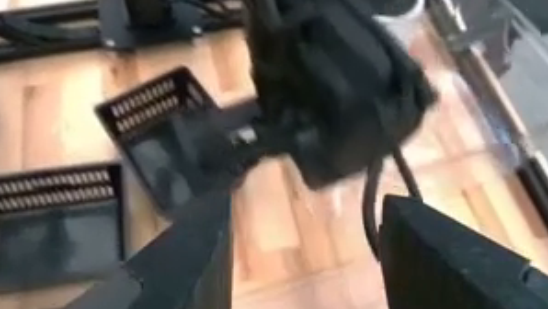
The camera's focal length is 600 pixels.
Report the depth value at the spot at (129, 162).
From the viewpoint of this photo, the spot at (129, 162) is 63.1 centimetres away.
What's the spatial distance between the spot at (129, 162) and the spot at (13, 129)?
The estimated distance from the spot at (13, 129) to the spot at (129, 162) is 15.6 centimetres.
What's the camera's distance to the spot at (388, 48)?
From where the picture was taken, the spot at (388, 48) is about 30.1 centimetres away.
Taking the spot at (254, 113) as the closer one, how much farther is the spot at (13, 129)?
The range offset of the spot at (13, 129) beyond the spot at (254, 113) is 23.2 centimetres.
What's the camera's distance to the spot at (355, 216)?
The spot at (355, 216) lies at roughly 63.2 centimetres from the camera.
Camera-to-spot at (92, 43) range?
In camera coordinates, the spot at (92, 43) has a depth of 74.3 centimetres.
Find the distance between the spot at (4, 160) and the camera.
From the viewpoint of this photo, the spot at (4, 160) is 65.0 centimetres away.
Any idea how far the spot at (254, 113) is from the spot at (4, 160)?
The 3D distance between the spot at (254, 113) and the spot at (4, 160) comes to 35.3 centimetres.
